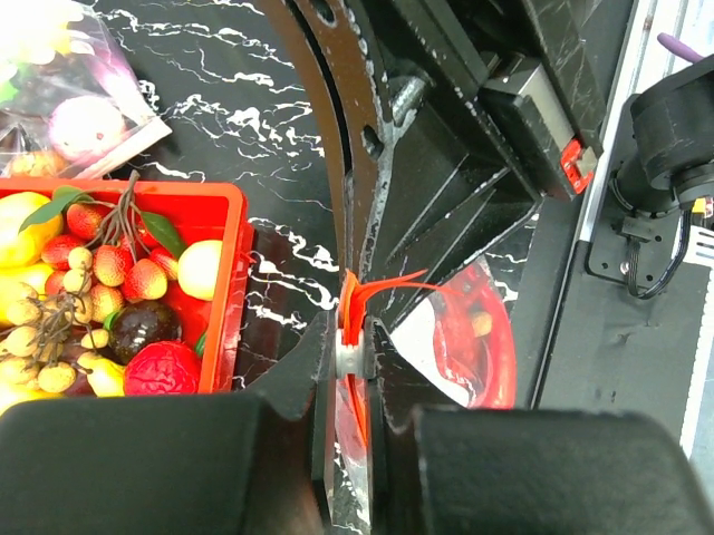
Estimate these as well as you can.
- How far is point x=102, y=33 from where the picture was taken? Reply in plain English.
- Point x=102, y=33 sits about 49.6 centimeters away.
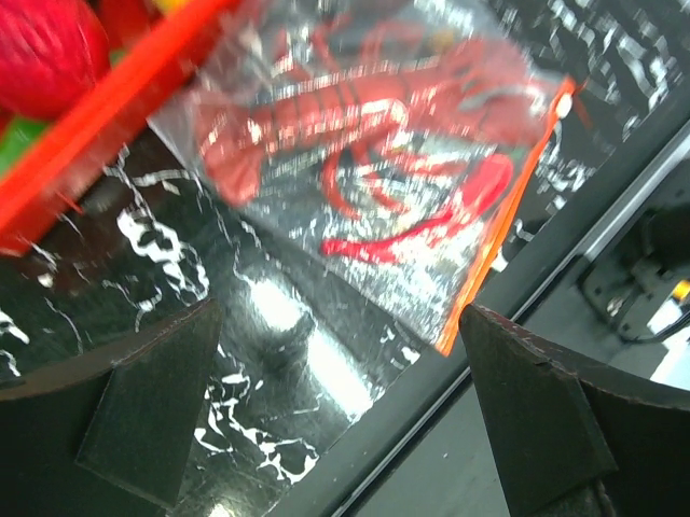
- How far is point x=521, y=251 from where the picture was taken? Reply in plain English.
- Point x=521, y=251 sits about 35.0 centimeters away.
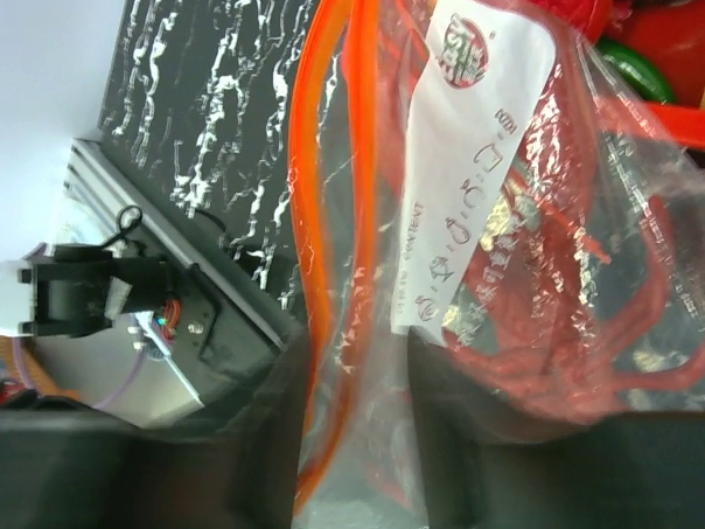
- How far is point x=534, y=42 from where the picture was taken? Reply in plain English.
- Point x=534, y=42 sits about 17.6 centimeters away.
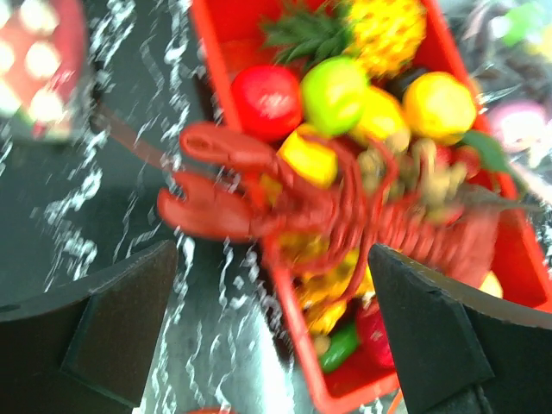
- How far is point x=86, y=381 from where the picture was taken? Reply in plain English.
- Point x=86, y=381 sits about 8.2 centimeters away.
